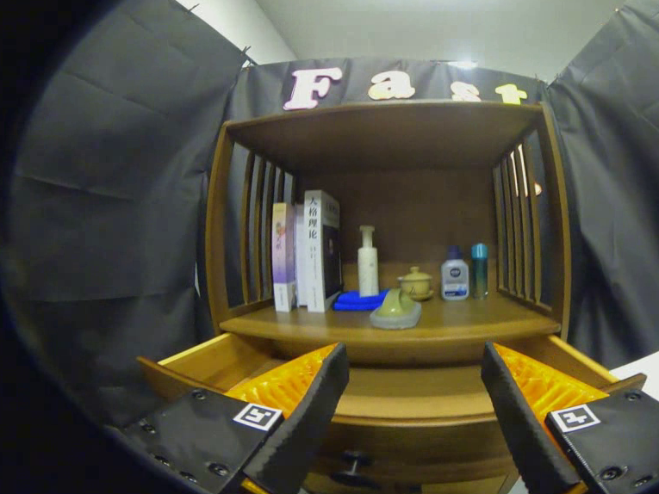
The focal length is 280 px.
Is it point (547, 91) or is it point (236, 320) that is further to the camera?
point (547, 91)

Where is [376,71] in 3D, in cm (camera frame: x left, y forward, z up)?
(-16.2, 119.9, 104.4)

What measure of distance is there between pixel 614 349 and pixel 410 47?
2616 mm

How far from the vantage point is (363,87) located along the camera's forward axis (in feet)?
3.92

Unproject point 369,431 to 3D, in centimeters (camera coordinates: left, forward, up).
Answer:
(-1.7, 19.7, -18.6)

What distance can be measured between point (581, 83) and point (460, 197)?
3.918 feet

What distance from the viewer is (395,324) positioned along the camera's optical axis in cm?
39.8

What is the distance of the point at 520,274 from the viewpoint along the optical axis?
0.46 meters

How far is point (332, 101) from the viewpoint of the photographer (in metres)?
1.21

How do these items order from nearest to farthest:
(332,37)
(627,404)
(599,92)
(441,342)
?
(627,404)
(441,342)
(599,92)
(332,37)

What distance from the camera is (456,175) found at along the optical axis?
0.65 metres

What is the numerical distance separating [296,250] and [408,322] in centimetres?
29.1

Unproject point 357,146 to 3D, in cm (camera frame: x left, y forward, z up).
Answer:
(-4.5, 53.8, 23.1)

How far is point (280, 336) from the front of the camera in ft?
1.33

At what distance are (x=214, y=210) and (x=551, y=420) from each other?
47.7 cm

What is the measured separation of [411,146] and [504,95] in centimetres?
114.9

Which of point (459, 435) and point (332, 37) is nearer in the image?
point (459, 435)

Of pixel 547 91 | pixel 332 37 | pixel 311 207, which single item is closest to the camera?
pixel 311 207

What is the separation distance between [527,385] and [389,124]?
1.509 feet

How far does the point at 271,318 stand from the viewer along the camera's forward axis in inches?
19.35

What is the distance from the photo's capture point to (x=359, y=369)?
0.49 m

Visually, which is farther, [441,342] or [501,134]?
[501,134]

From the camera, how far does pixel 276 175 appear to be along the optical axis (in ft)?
2.18
